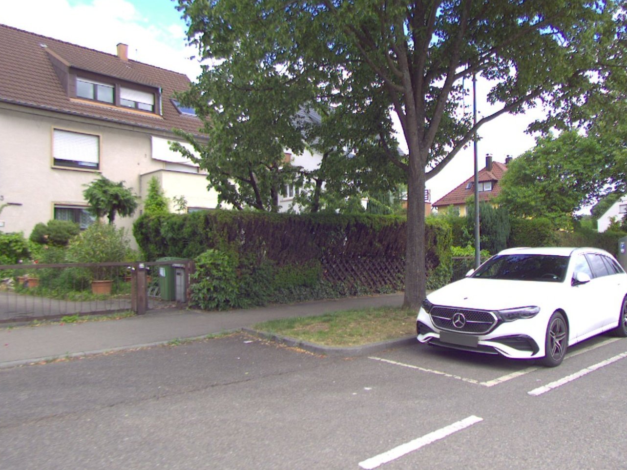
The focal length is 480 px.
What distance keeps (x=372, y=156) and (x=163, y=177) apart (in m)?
12.1

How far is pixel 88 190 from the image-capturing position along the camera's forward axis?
14.6 m

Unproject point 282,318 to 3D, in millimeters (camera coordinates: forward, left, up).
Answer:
(8700, 550, -1447)

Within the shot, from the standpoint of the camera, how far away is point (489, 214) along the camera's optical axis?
2166 centimetres

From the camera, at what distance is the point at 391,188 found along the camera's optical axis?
12.5m

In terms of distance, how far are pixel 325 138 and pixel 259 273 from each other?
12.0 feet

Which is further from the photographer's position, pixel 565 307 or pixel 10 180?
pixel 10 180

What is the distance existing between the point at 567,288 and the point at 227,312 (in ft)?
20.8

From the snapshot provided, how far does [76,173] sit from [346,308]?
49.9ft

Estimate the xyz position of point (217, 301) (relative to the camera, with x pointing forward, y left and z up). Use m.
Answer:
(10.37, 2.05, -1.37)

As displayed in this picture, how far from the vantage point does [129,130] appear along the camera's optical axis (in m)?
21.6

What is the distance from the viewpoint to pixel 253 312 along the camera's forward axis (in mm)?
10163

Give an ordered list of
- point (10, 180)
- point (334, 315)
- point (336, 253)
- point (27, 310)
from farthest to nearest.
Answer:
point (10, 180) > point (336, 253) > point (27, 310) > point (334, 315)

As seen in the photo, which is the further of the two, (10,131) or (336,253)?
(10,131)

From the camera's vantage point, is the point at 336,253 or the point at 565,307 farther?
the point at 336,253

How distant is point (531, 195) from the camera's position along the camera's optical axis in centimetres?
2168

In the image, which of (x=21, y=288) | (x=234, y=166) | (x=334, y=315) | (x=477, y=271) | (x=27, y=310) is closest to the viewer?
(x=477, y=271)

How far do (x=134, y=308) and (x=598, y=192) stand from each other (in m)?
21.6

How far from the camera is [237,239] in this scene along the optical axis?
10760mm

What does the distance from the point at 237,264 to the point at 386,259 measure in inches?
209

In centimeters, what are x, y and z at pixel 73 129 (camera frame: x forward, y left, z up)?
(2007, 983, 416)

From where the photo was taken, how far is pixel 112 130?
69.4ft

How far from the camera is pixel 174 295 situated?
1156 centimetres
